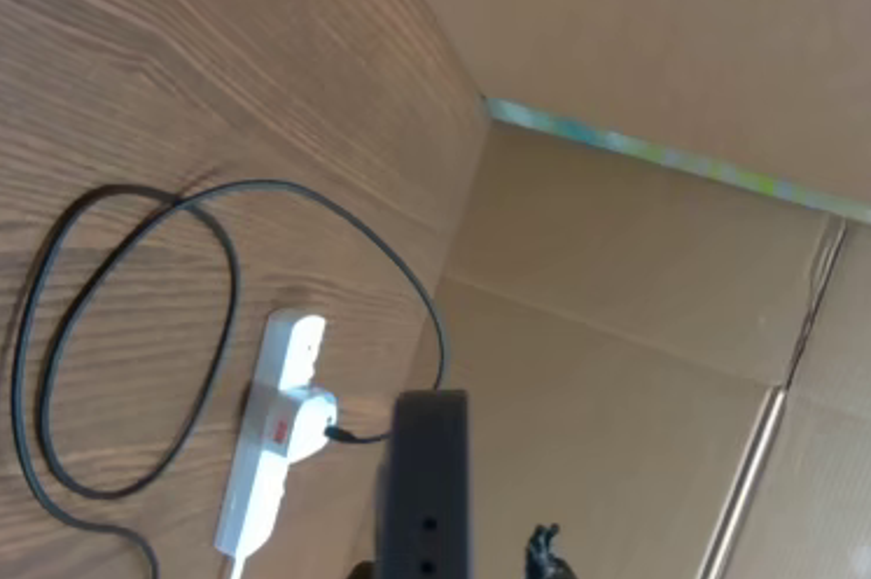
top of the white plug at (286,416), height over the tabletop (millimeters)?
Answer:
It reaches 51 millimeters.
